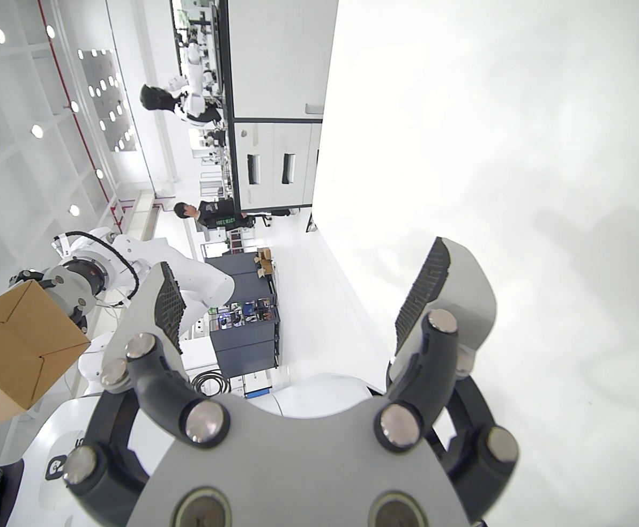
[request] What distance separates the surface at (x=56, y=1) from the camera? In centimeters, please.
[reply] That's 342.0 centimeters.
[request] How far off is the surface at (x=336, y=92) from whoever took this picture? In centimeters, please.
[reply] Somewhere near 52.1 centimeters.
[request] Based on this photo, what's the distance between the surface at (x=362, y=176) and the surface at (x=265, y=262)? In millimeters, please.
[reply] Approximately 3737 millimeters.
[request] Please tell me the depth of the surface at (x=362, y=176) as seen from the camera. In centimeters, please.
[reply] Somewhere near 49.3 centimeters.
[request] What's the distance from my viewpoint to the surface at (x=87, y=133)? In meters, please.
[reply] It's about 4.634 meters away.
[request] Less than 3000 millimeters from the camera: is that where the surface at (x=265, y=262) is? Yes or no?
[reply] No
